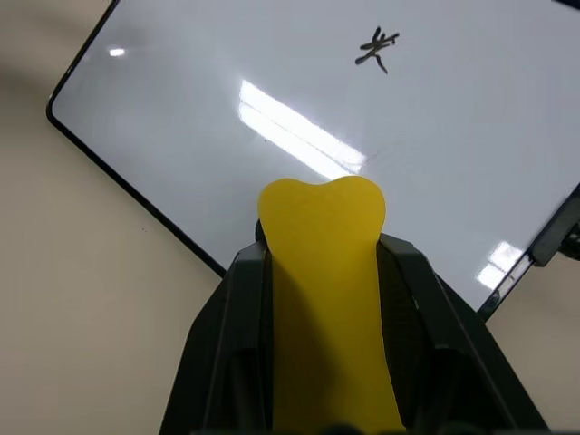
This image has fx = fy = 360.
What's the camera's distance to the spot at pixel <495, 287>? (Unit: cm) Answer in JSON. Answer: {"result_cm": 15.8}
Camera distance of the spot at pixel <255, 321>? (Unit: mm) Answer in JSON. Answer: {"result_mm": 64}
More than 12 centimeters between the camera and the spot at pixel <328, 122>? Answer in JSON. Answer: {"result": true}
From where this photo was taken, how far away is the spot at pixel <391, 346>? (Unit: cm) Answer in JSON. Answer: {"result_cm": 7.9}
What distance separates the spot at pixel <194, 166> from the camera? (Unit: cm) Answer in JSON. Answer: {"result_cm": 20.3}
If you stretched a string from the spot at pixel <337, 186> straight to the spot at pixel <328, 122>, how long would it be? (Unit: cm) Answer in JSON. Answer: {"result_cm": 10.0}
